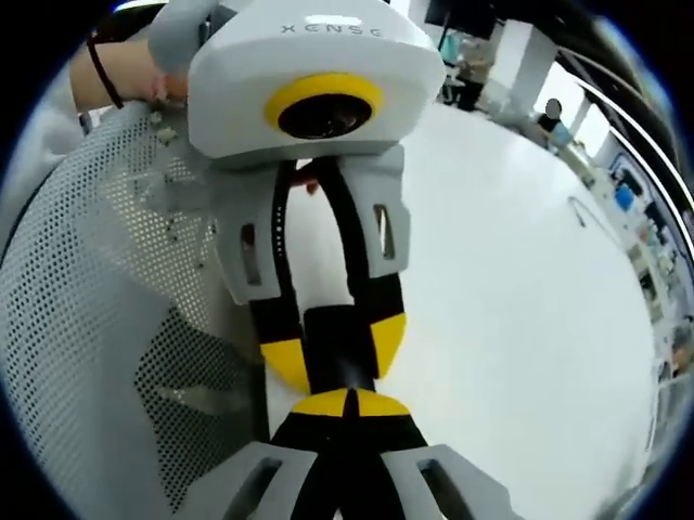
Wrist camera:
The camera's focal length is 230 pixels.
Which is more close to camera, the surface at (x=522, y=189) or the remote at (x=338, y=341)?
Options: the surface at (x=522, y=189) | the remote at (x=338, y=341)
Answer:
the remote at (x=338, y=341)
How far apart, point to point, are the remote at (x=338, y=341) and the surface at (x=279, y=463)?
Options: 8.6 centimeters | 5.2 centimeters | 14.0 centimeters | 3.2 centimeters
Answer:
8.6 centimeters
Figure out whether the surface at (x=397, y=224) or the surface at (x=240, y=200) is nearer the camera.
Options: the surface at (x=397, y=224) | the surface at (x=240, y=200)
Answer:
the surface at (x=240, y=200)
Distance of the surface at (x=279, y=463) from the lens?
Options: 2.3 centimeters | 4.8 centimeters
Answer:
4.8 centimeters
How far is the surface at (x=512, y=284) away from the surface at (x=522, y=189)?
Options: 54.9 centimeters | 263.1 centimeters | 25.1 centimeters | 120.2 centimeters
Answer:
25.1 centimeters
